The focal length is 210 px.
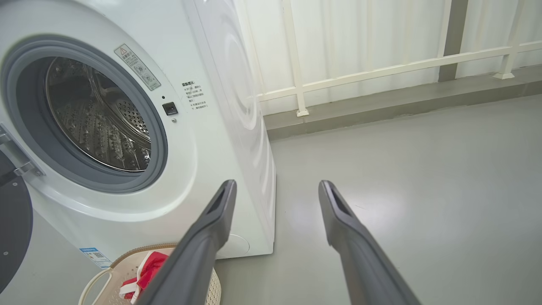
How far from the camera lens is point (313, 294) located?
46.9 cm

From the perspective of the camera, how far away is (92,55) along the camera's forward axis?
1.068 ft

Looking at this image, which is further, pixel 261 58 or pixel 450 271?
pixel 261 58

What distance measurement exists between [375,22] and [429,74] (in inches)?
18.14

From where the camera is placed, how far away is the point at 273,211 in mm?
671

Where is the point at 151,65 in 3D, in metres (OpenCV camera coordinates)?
(-0.188, -0.139, 0.333)

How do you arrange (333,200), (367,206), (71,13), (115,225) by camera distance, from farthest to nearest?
(367,206) → (115,225) → (71,13) → (333,200)

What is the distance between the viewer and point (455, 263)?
1.460 feet

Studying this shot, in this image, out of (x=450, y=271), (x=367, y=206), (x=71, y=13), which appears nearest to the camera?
(x=71, y=13)

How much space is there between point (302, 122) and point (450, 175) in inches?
25.53

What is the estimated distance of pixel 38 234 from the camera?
3.058 feet

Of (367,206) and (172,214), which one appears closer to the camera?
(172,214)

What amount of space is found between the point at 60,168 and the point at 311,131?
97.0cm

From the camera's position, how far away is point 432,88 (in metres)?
1.082

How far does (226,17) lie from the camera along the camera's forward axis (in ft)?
1.455

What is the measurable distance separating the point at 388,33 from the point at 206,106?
1097 mm

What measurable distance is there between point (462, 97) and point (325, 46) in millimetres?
704

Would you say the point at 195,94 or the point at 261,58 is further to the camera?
the point at 261,58

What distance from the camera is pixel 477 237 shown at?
1.563 ft

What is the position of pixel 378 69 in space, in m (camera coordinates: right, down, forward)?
(0.575, -0.428, 1.071)

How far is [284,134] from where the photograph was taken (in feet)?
3.695

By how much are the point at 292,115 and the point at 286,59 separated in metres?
0.300

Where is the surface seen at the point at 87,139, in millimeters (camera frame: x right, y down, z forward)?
(-498, -34, 567)
